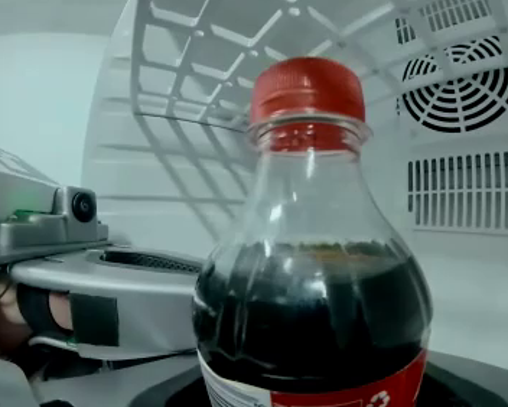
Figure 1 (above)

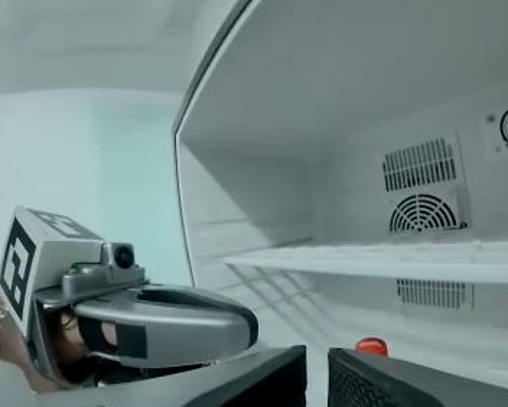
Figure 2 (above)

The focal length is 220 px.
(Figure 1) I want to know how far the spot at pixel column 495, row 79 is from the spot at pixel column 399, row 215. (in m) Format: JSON {"answer_m": 0.119}
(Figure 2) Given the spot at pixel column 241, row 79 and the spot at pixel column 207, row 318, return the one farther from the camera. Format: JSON {"answer": "spot at pixel column 241, row 79"}
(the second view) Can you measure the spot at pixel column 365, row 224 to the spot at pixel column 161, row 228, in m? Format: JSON {"answer_m": 1.772}
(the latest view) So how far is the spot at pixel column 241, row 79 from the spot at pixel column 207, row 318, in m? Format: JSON {"answer_m": 0.179}
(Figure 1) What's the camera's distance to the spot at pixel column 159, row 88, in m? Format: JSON {"answer_m": 0.193}
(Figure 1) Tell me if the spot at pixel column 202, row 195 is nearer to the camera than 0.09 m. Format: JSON {"answer": false}
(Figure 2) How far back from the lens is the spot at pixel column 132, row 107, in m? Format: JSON {"answer_m": 1.857}
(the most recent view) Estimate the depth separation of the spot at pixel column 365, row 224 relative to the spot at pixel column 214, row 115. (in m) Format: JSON {"answer_m": 0.044}
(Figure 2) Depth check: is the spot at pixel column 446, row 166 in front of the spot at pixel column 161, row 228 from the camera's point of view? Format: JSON {"answer": true}
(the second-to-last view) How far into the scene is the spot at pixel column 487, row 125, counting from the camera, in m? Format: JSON {"answer_m": 0.083}
